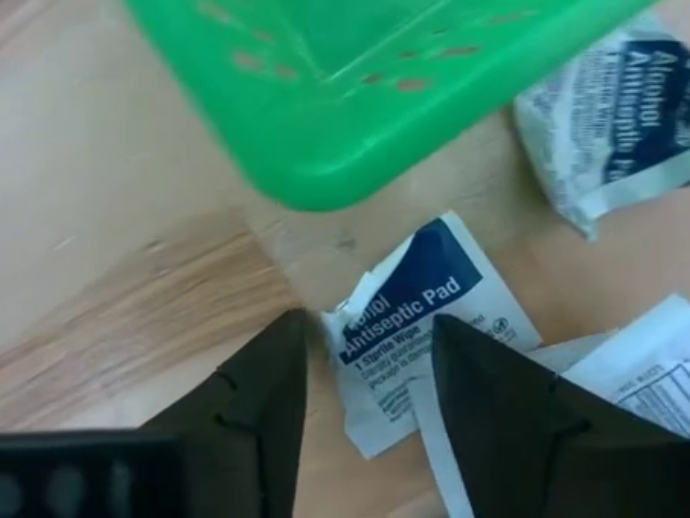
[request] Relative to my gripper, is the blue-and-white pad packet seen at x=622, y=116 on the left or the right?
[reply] right
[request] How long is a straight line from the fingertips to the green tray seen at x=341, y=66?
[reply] approximately 57 millimeters
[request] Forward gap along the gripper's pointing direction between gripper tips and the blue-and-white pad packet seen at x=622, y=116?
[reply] approximately 6 millimeters
